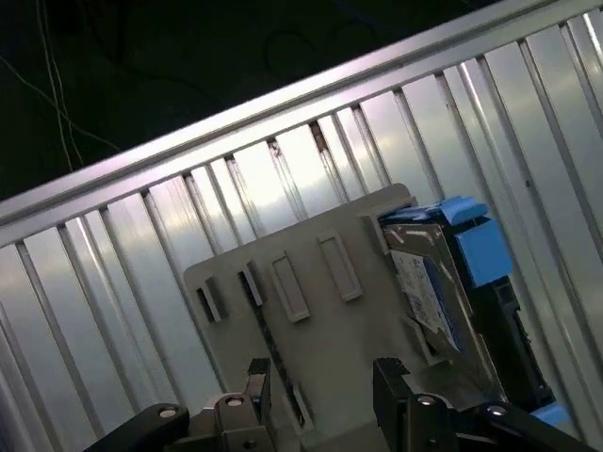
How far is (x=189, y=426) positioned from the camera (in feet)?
0.362

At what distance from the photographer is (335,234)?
0.310m

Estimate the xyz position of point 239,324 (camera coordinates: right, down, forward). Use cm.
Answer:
(-5.1, 8.1, 32.0)

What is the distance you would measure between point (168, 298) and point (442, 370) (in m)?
0.247

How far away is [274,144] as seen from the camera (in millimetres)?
333

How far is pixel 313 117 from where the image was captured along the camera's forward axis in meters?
0.326

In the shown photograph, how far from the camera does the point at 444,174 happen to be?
33.0 centimetres

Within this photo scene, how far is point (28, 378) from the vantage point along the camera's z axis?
0.325 meters

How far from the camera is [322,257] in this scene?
319mm

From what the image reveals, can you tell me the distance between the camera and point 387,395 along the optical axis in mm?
129

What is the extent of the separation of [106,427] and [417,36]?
44.0cm

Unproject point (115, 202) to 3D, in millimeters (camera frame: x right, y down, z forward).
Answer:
(-161, -24, 325)

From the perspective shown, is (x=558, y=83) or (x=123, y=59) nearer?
(x=558, y=83)

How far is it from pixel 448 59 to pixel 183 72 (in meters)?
0.997

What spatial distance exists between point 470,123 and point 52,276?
0.392 m

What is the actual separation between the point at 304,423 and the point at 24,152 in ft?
4.174

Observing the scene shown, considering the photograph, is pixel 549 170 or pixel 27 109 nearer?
pixel 549 170

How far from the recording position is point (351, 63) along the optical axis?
0.323m

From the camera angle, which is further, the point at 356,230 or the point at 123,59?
the point at 123,59

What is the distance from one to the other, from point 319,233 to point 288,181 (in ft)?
0.176

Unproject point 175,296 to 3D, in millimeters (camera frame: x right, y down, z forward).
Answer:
(-108, 58, 328)
